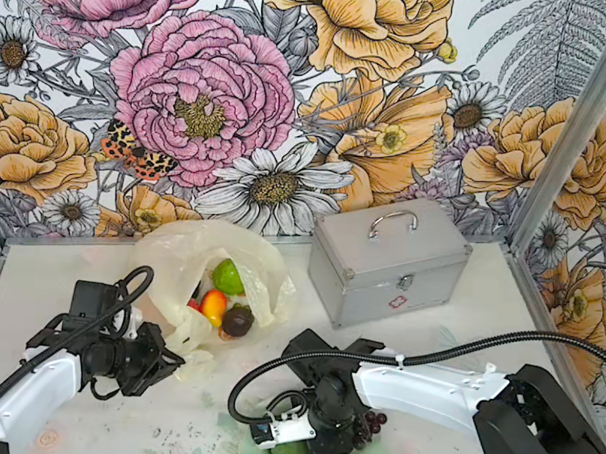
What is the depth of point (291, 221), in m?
1.260
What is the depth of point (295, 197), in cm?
120.9
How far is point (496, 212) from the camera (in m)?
1.252
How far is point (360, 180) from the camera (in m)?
1.172
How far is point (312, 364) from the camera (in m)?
0.758
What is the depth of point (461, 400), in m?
0.542
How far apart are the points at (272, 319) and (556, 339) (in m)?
0.513
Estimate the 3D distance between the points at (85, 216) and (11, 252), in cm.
18.4
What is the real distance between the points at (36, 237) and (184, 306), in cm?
56.8
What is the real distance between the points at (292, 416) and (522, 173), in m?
0.766
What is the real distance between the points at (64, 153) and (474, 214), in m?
0.910
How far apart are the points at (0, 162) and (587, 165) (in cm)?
116.2
